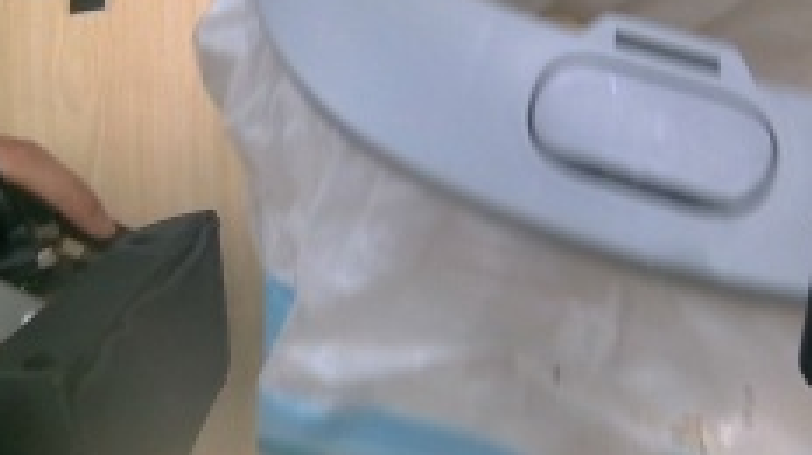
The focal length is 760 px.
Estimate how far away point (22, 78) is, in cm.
43.9
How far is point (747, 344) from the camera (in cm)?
13.5
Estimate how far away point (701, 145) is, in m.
0.13
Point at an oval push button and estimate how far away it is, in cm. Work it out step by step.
Position in the image: (673, 138)
Edges: (534, 108), (774, 158)
Apparent span = √((774 - 534)² + (158 - 108)²) = 245 px
True span ≈ 4.0 cm
Depth = focal length · true span / apparent span = 760 · 4.0 / 245 = 12.4 cm
